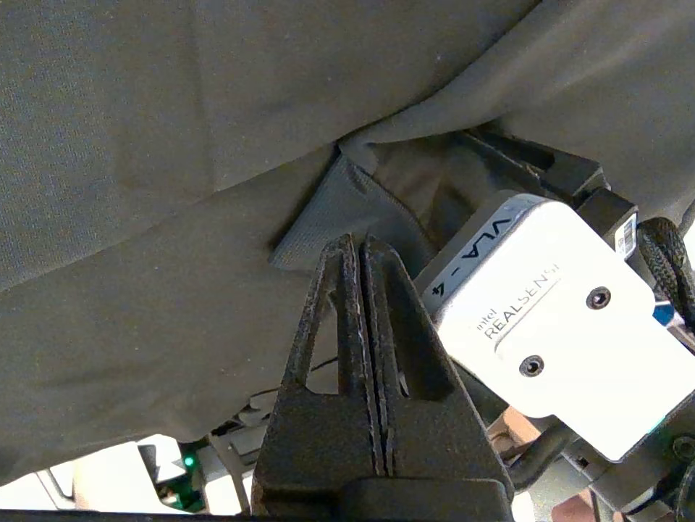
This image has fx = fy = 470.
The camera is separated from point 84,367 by 19.2 centimetres.
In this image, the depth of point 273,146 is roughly 17.1 centimetres.
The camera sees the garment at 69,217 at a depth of 15.5 centimetres.
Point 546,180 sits 17.2 centimetres from the camera.
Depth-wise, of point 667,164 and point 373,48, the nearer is point 373,48.
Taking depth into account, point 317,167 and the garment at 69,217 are 9.3 centimetres apart.
